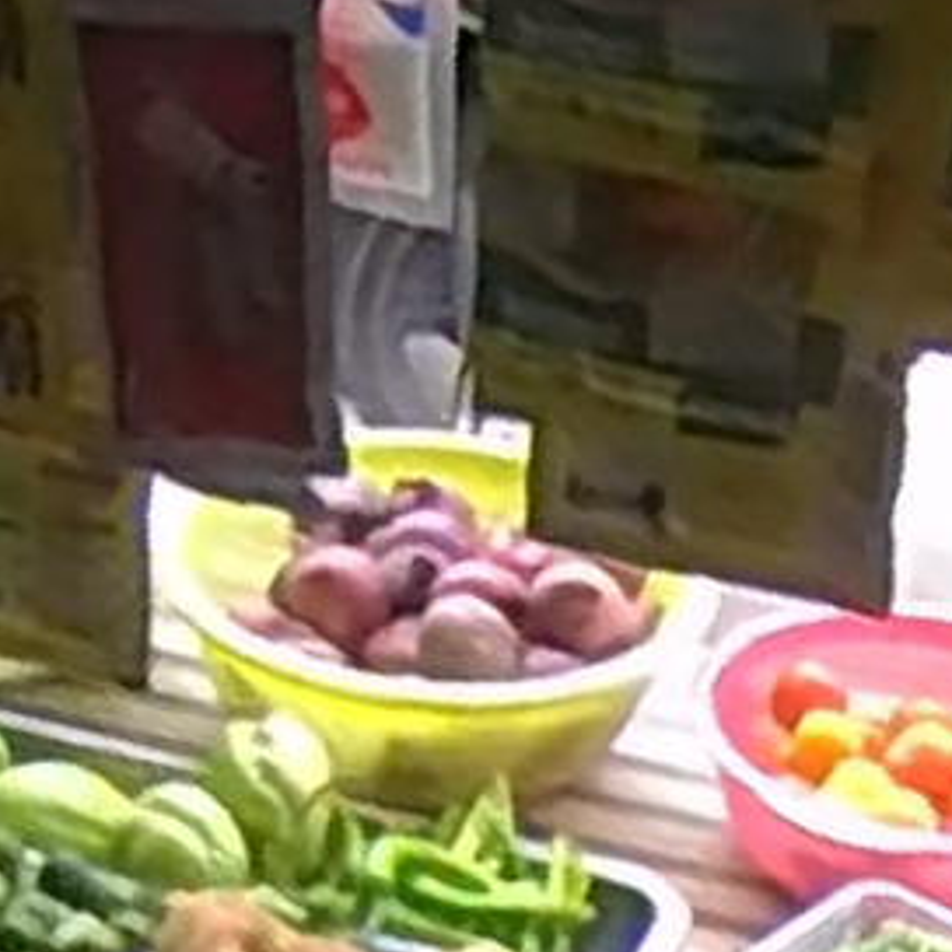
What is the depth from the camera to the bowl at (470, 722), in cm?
147.1
